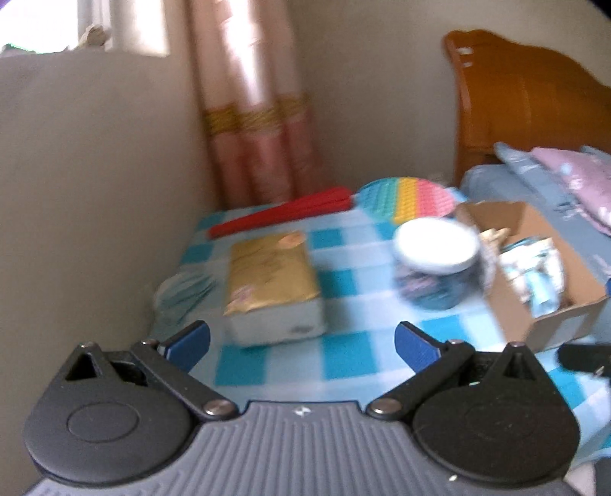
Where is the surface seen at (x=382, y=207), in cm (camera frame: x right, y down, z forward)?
(14.8, -9.1, 51.0)

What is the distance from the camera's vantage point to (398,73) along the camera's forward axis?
0.97 m

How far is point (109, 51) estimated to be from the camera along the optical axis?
0.756ft

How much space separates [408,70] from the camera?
0.96 m

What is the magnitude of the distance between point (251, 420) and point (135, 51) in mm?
488

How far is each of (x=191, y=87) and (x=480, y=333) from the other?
712 mm

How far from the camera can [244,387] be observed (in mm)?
257

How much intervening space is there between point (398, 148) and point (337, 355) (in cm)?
113.8

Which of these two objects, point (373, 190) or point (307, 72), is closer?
point (373, 190)

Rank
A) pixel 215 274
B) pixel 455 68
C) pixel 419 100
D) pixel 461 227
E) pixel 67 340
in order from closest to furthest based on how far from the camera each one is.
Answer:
1. pixel 67 340
2. pixel 461 227
3. pixel 215 274
4. pixel 455 68
5. pixel 419 100

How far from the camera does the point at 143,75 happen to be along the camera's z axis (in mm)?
330

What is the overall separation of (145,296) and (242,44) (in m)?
0.50

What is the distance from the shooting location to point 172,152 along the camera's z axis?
453 millimetres

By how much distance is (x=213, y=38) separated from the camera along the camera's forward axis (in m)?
0.49

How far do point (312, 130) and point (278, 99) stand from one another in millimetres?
476

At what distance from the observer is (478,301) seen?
30.3 cm

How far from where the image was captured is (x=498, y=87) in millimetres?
843

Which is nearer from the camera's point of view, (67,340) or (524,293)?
(67,340)

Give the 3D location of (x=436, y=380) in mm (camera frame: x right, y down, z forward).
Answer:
(38, 36, 70)

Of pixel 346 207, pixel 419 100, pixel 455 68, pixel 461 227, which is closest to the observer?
pixel 461 227

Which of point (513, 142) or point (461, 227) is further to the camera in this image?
point (513, 142)

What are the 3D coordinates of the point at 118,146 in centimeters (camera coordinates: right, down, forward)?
(-23.6, -14.0, 28.8)

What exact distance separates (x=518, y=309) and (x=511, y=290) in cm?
2.3
